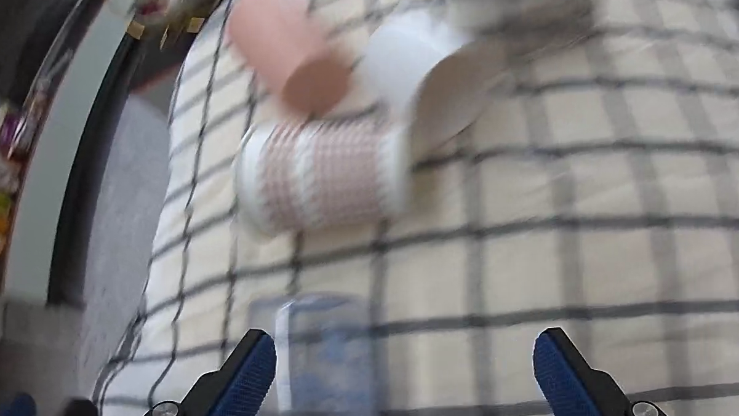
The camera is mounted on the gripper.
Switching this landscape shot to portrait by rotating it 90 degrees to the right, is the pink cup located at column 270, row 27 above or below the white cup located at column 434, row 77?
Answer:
Above.
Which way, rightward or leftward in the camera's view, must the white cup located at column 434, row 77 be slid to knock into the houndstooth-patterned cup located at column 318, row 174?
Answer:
Leftward.
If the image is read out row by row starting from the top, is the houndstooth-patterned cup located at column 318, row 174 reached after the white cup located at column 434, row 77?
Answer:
Yes.
